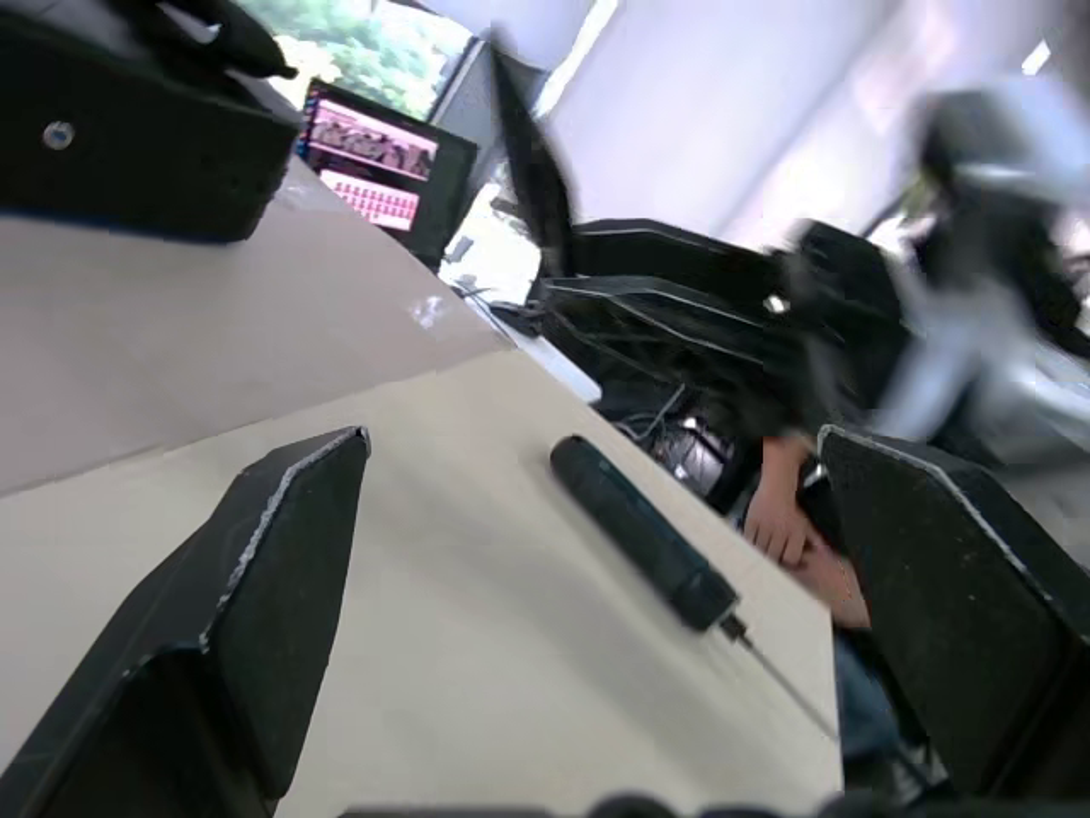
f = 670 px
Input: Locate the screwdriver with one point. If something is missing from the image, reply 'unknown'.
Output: (639, 530)
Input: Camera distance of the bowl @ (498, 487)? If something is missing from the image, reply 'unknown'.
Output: unknown
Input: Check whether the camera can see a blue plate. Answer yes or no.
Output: no
